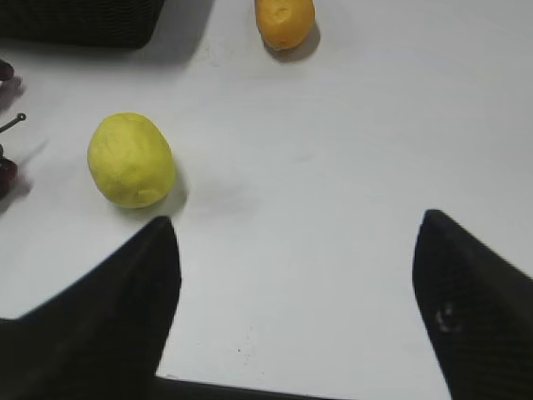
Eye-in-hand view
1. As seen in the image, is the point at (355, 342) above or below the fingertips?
below
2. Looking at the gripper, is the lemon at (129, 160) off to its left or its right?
left
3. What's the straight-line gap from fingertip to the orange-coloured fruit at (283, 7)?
37.3 centimetres
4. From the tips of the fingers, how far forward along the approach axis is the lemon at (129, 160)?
20.0 centimetres
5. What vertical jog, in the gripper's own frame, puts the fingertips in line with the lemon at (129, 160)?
down: 6.5 centimetres
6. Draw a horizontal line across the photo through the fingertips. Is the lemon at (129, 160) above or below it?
above
